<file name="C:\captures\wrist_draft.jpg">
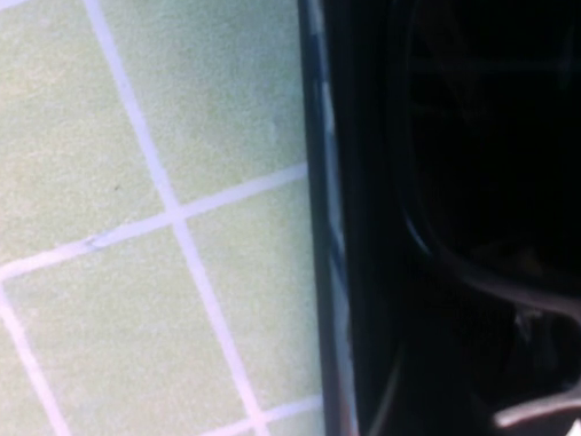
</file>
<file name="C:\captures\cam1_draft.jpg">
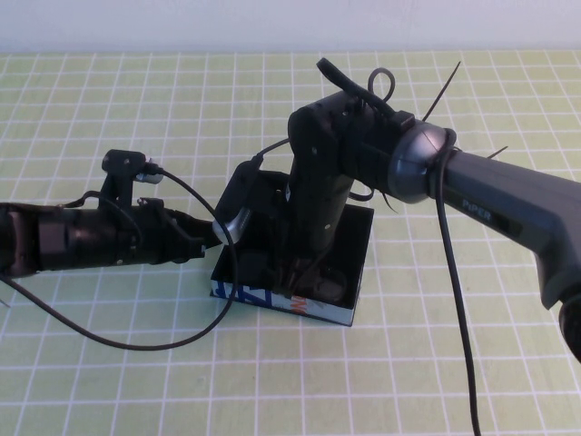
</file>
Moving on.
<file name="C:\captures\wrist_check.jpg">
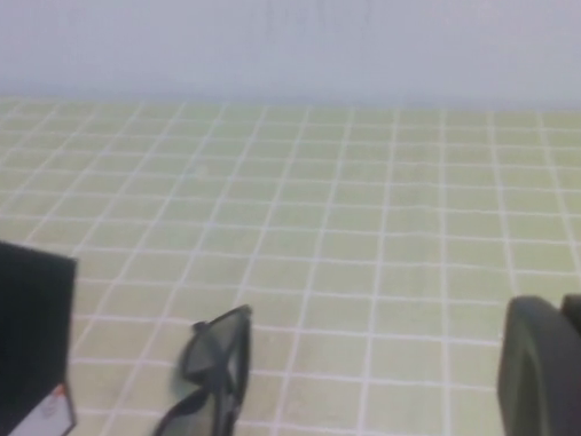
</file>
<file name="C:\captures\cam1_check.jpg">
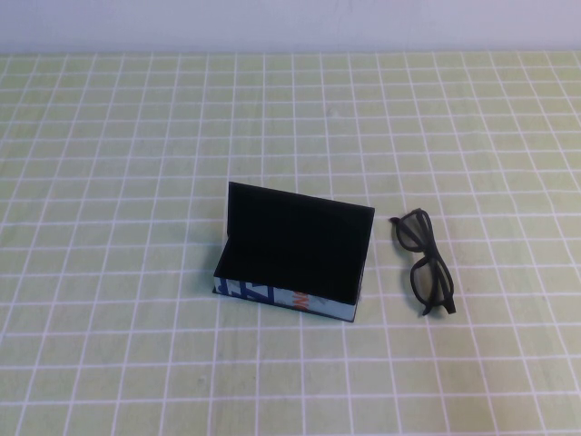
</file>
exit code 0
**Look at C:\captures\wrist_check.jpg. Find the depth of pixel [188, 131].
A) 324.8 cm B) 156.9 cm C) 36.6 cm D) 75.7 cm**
D

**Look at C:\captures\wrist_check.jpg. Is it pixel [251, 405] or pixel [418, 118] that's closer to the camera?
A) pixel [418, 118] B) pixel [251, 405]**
B

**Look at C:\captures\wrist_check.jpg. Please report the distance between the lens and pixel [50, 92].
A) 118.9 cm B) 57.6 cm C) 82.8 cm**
C

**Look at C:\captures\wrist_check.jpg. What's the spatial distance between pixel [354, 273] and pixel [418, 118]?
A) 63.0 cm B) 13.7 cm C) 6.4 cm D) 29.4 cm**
D

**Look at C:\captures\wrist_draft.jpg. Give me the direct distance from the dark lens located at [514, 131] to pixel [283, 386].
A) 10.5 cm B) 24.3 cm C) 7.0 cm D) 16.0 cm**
C

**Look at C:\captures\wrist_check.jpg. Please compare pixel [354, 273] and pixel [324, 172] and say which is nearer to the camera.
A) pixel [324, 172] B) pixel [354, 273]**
B

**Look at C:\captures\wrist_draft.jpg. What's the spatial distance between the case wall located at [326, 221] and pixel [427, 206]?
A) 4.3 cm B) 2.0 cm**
B

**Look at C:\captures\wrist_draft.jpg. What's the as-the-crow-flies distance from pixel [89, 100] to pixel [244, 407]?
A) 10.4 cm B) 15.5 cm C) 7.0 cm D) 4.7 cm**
C

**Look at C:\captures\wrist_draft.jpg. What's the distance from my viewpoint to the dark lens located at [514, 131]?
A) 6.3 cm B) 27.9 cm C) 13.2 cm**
C

